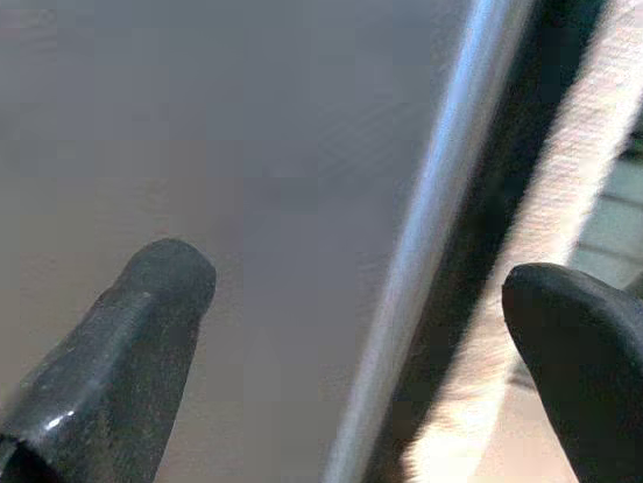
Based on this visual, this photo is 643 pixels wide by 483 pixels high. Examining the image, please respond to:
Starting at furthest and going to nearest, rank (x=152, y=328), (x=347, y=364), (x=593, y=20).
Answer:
1. (x=347, y=364)
2. (x=593, y=20)
3. (x=152, y=328)

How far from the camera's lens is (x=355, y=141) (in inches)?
4.75

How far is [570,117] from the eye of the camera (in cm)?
11.2

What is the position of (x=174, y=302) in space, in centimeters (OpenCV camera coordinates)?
(-2.4, 1.0, 8.0)

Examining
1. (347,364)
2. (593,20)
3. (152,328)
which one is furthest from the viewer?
(347,364)

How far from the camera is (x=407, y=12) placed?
0.348ft

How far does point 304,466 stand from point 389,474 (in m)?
0.030

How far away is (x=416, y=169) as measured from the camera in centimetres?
12.0

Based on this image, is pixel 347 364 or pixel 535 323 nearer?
pixel 535 323

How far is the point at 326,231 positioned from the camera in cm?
13.2

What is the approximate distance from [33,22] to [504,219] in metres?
0.134

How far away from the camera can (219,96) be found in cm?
12.2

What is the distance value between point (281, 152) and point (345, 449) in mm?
102

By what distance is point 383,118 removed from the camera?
11.7 centimetres

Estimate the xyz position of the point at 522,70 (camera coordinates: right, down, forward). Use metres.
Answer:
(0.046, -0.039, 0.107)

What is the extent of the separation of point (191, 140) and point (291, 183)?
29mm

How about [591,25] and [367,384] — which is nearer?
[591,25]

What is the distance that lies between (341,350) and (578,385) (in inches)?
3.08

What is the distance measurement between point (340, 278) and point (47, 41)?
10.2cm

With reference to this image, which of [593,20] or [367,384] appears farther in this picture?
[367,384]

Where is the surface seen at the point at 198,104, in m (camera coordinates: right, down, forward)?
(-0.032, -0.035, 0.124)

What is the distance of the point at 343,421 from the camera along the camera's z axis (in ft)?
0.514

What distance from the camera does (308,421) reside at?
0.160 metres
